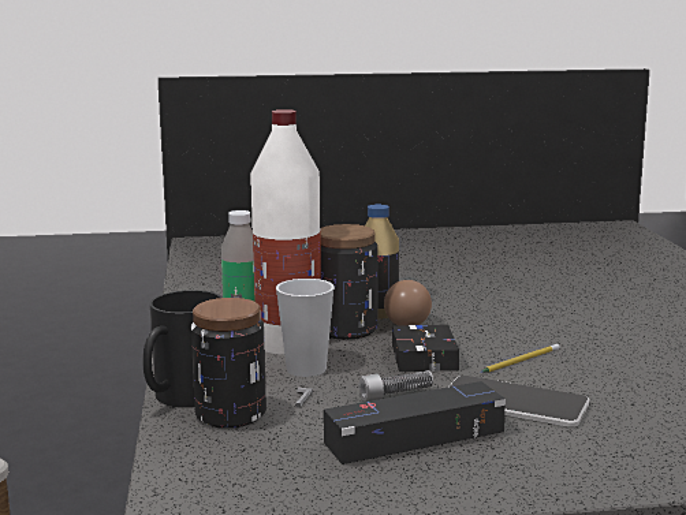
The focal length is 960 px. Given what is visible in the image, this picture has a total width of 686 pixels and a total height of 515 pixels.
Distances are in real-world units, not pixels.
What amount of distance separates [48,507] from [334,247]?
1.790m

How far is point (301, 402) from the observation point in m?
1.100

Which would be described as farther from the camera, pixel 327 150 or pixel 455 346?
pixel 327 150

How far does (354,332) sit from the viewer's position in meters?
1.298

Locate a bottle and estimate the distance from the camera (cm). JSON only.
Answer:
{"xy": [283, 220], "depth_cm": 120.6}

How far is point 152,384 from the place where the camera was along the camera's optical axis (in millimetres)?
1068

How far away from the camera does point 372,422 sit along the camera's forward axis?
970 millimetres

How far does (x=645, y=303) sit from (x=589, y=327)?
5.77 inches

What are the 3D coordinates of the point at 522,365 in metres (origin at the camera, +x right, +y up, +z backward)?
(0.227, -0.136, -1.215)

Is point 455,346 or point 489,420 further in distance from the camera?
point 455,346

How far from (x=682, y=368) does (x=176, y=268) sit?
2.748 ft

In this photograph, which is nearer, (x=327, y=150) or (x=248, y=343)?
(x=248, y=343)

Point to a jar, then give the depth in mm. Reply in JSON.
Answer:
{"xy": [228, 362], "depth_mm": 1022}

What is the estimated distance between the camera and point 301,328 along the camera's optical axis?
1160mm

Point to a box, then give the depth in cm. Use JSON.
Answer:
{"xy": [425, 349], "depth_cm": 119.4}

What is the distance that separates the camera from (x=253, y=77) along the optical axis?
5.808ft

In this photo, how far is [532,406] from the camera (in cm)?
107.9

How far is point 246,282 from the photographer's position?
4.393 ft

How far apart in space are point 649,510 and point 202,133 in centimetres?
114.6

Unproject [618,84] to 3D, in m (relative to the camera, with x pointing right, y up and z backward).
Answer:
(0.535, 0.337, -1.862)
